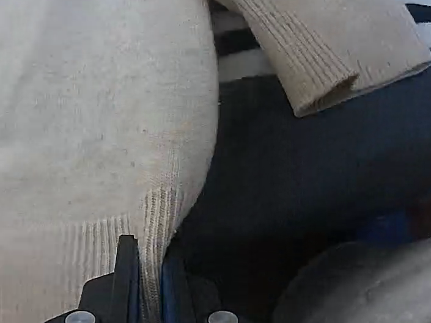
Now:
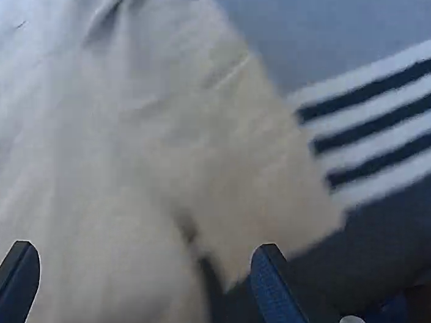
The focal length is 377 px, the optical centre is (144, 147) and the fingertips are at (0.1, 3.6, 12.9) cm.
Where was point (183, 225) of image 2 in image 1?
[217, 26]
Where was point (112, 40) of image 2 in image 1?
out of view
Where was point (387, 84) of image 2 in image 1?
out of view
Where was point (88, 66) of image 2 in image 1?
out of view
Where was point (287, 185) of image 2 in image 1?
[361, 7]
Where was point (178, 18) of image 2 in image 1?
out of view
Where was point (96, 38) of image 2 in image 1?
out of view
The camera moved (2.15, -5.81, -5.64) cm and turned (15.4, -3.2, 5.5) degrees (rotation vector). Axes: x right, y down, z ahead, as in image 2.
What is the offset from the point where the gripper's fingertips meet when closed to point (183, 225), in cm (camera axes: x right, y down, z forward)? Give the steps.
Match in image 1: (217, 26)
Lens distortion: small
With the camera's turn undone = (217, 26) rotated by (-15.4, 3.2, -5.5) degrees = (228, 123)
Parallax in y = 123 - 225 = -102 px
Pixels from centre = 123 - 147 = -24 px
Depth = (focal length * move down - pixels from centre * move ahead) / parallax = (377 * (-5.81) - (-24) * (-5.64)) / (-102) = (-2190.37 - 135.36) / (-102) = -2325.73 / (-102) = 22.8 cm
Right of the camera = (x - centre x) * depth / focal length = (183 - 144) * 22.8 / 377 = 2.4 cm
Down from the camera = (y - centre y) * depth / focal length = (225 - 147) * 22.8 / 377 = 4.7 cm
Offset = (right, down, depth) - fingertips = (2.4, 4.7, 22.8) - (0.1, 3.6, 12.9) = (2.3, 1.1, 9.9) cm
Between the fingers? no
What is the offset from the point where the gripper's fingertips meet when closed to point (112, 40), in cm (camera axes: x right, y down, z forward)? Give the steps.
Match in image 1: out of view, so can't triangulate
Depth by eye ≈ 32.9 cm
Right of the camera ≈ -2.8 cm
Down from the camera ≈ -9.6 cm
Offset = (right, down, depth) - fingertips = (-2.8, -9.6, 32.9) - (0.1, 3.6, 12.9) = (-2.9, -13.2, 20.0) cm
Between the fingers? no
